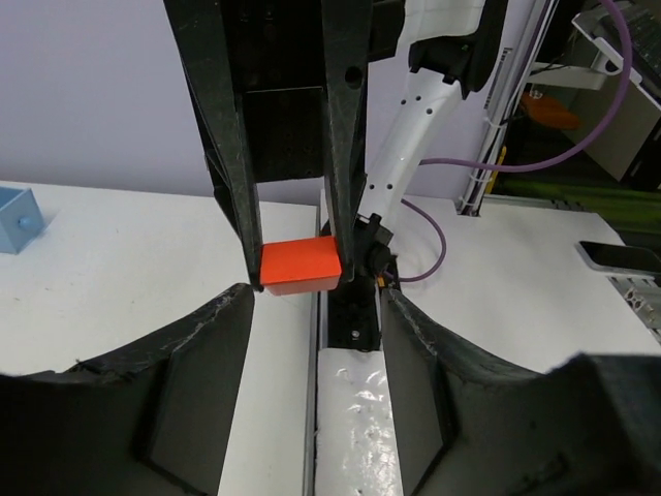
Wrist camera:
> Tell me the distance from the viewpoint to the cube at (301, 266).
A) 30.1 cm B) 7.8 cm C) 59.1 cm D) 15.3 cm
D
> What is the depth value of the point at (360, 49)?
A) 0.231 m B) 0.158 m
B
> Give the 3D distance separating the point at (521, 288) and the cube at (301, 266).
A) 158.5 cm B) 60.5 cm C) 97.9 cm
B
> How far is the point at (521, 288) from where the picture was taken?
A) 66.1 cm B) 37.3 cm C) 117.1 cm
A
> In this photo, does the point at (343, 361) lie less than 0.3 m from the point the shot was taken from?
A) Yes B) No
B
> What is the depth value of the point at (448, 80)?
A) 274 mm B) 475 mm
B
